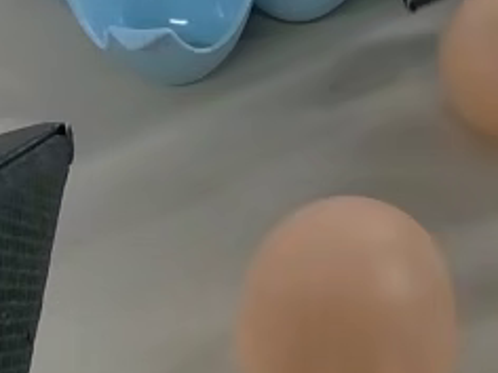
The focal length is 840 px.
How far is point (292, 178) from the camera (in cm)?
19.5
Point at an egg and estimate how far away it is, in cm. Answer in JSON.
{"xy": [345, 334], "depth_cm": 13.6}
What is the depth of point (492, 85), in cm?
20.4
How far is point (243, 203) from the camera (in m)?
0.189
